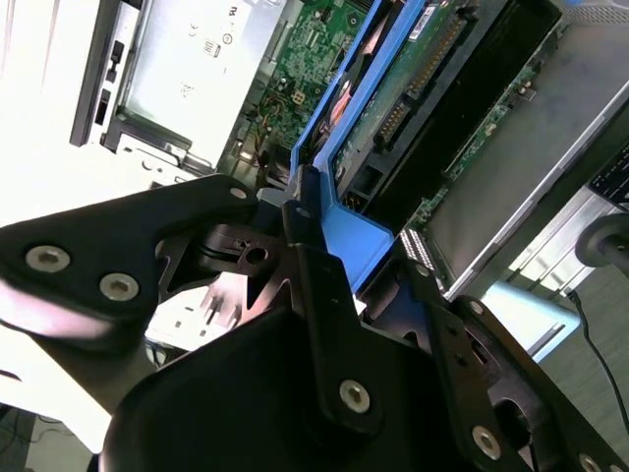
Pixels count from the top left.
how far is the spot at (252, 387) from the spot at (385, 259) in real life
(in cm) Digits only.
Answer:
8.1
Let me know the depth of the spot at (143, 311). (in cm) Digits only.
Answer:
6.7
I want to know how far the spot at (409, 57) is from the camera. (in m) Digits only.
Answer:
0.130
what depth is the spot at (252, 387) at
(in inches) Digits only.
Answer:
2.6
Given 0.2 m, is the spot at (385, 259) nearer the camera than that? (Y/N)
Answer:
Y
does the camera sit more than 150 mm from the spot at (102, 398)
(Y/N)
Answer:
N
